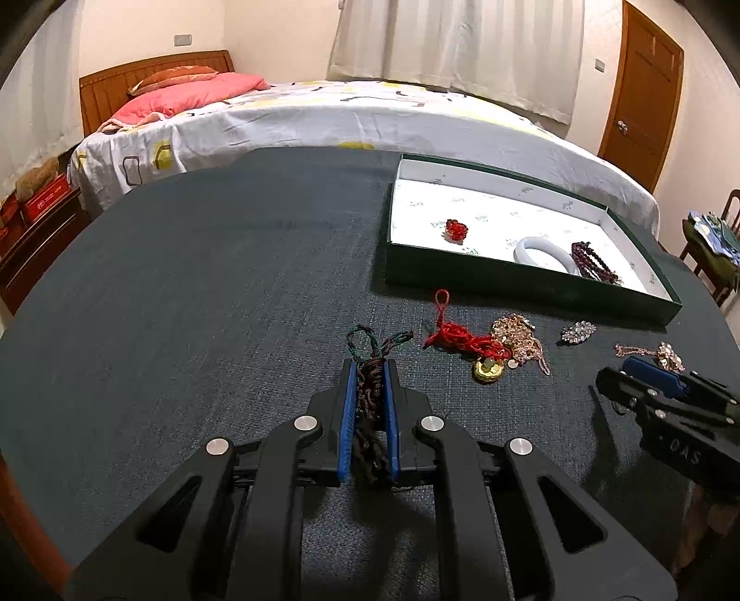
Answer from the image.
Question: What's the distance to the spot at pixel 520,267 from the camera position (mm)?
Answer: ~170 millimeters

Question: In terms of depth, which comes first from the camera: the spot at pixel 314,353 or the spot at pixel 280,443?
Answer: the spot at pixel 280,443

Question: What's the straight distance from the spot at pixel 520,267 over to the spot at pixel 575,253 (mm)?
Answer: ~124 millimeters

